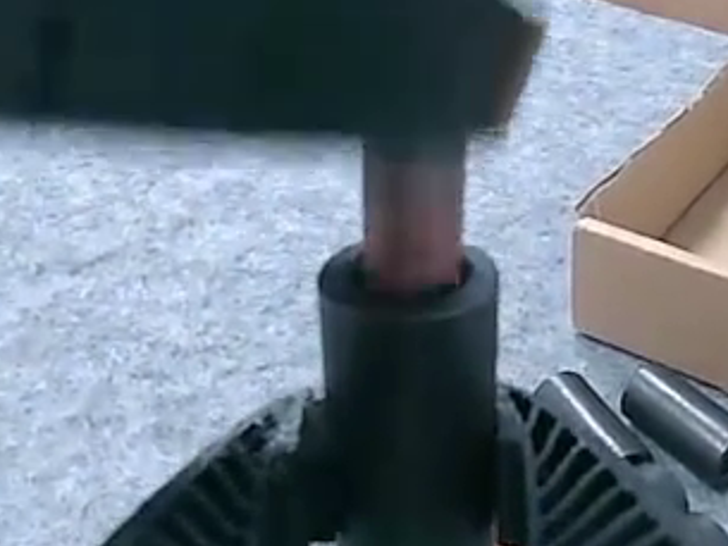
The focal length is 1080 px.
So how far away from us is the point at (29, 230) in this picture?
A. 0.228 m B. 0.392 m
B
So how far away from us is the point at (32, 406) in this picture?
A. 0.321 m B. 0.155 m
A
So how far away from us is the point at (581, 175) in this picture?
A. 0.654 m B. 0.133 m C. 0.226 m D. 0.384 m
D
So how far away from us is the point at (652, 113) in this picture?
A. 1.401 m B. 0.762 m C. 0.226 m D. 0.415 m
D
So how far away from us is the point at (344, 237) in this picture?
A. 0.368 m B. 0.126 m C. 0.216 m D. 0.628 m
A
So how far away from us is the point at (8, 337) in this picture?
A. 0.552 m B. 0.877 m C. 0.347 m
C
